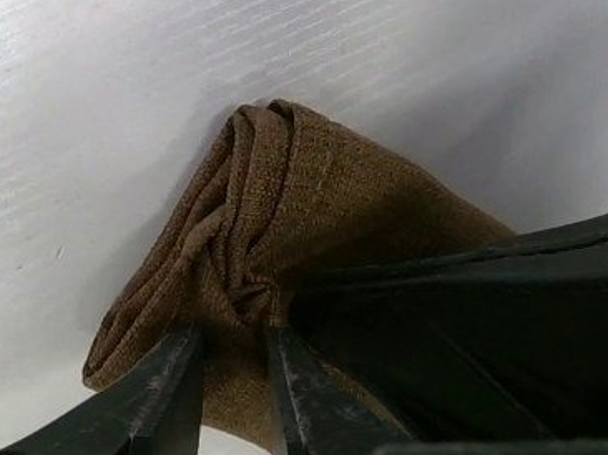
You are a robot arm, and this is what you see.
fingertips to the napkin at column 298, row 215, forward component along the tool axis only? Approximately 2 cm.
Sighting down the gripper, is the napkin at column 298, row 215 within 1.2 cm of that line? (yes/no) No.
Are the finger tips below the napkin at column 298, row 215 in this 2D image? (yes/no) Yes.
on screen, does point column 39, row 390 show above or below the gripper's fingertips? Below.
